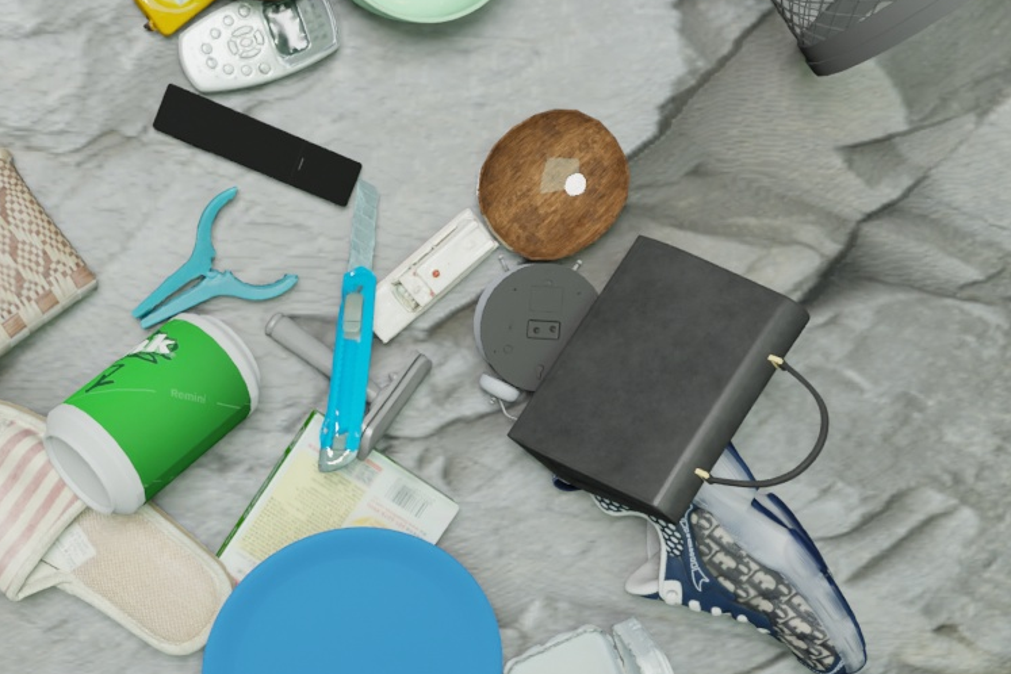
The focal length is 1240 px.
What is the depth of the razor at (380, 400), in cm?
90.5
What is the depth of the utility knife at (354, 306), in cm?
88.1
